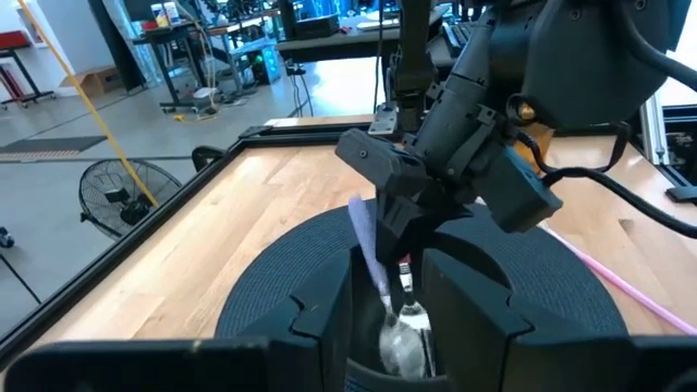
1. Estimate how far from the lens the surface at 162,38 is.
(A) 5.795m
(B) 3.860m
B
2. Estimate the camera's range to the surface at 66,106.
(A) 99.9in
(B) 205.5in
B
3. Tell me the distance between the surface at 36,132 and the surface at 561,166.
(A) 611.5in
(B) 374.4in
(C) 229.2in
C
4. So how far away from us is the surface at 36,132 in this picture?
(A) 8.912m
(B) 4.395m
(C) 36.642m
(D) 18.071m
B
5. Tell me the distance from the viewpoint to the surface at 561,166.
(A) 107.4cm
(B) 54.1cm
B
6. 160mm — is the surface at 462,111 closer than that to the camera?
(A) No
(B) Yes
A
